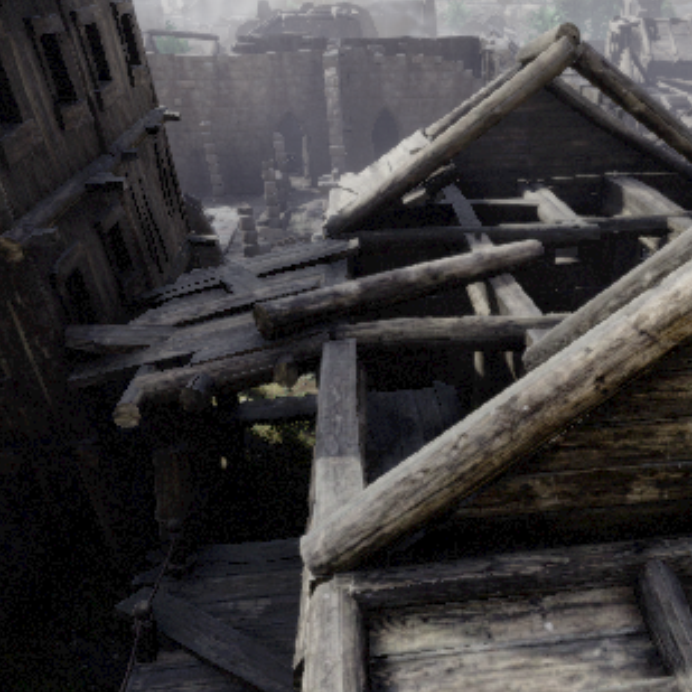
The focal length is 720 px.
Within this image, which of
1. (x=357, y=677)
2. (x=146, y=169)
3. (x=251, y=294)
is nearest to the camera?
(x=357, y=677)

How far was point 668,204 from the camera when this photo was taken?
14.3 m

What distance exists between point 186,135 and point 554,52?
3341 cm

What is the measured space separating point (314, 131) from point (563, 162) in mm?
26942

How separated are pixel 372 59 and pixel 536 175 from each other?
85.3 feet

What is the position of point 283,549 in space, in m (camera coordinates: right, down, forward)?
(-0.84, 2.89, 10.05)

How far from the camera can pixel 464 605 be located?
15.0 feet

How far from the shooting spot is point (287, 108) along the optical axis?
1659 inches

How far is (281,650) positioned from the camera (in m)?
8.30

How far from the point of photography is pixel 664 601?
14.1 feet

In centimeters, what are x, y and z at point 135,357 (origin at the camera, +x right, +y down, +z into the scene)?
(-261, 22, 994)

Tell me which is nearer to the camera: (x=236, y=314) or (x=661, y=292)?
(x=661, y=292)

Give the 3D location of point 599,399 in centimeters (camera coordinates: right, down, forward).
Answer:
(159, 33, 428)

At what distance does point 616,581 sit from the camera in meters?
4.56

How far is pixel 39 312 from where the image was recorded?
980 centimetres

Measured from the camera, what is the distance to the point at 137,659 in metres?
8.43

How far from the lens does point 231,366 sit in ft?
29.6

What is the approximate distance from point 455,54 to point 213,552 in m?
46.0

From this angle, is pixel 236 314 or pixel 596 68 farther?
pixel 596 68

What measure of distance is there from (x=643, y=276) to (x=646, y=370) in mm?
2182

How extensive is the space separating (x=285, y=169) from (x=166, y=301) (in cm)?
2961

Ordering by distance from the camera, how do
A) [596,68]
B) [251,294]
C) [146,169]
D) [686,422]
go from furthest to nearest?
[146,169], [596,68], [251,294], [686,422]
